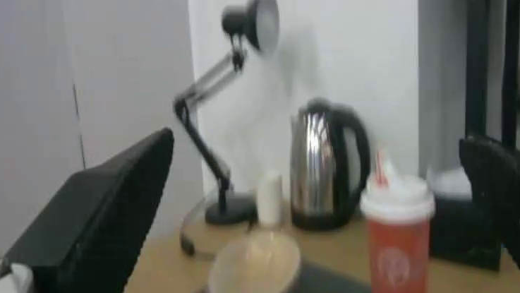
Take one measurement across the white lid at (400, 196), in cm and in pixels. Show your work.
True span ~ 8.2 cm
Opposite edges: (367, 183), (434, 209)
Span in pixels = sqrt((434 - 367)**2 + (209 - 183)**2) = 72 px
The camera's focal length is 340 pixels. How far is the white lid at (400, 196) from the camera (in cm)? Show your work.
Depth = focal length * true span / span in pixels = 340 * 8.2 / 72 = 38.7 cm
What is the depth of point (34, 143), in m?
1.090
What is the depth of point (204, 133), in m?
1.337
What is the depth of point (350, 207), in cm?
86.8
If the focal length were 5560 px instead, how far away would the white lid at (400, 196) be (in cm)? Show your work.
Depth = focal length * true span / span in pixels = 5560 * 8.2 / 72 = 633.2 cm
